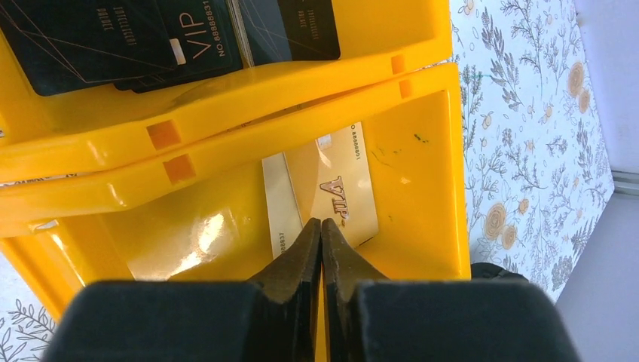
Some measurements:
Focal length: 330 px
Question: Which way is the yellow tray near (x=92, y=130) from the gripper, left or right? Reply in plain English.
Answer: The side of the gripper that the yellow tray near (x=92, y=130) is on is the left.

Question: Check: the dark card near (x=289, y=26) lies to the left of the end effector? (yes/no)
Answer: Yes

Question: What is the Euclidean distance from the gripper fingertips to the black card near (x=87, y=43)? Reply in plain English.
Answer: The black card near (x=87, y=43) is located 12.0 centimetres from the end effector's fingertips.

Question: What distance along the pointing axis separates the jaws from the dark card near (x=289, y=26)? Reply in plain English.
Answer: The forward distance from the fingertips along the tool axis to the dark card near (x=289, y=26) is 9.0 centimetres.

